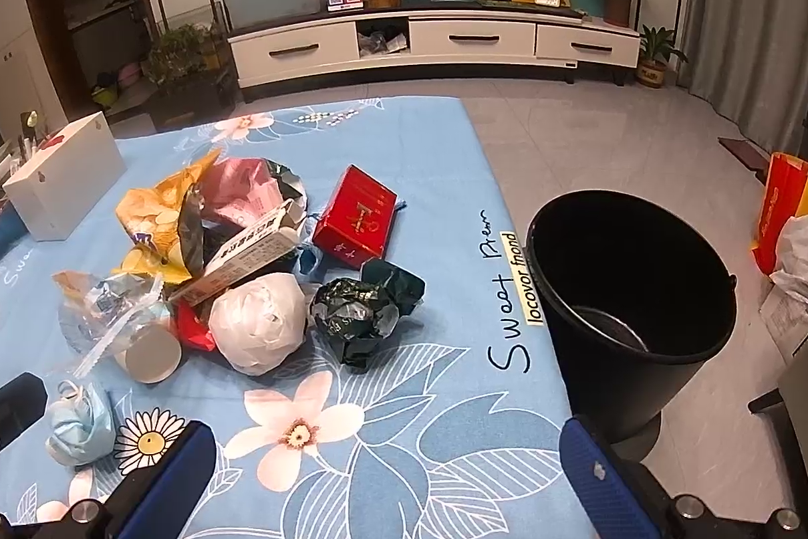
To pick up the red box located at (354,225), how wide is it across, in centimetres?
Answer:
The red box located at (354,225): about 5.9 centimetres.
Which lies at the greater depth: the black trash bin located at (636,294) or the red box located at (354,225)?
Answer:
The black trash bin is further away.
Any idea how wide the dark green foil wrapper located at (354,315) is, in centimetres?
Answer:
About 6.8 centimetres, judging by the image.
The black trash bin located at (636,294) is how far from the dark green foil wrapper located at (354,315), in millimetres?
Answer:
Just about 369 millimetres.
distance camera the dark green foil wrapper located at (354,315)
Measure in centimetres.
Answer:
It's about 26.9 centimetres away.
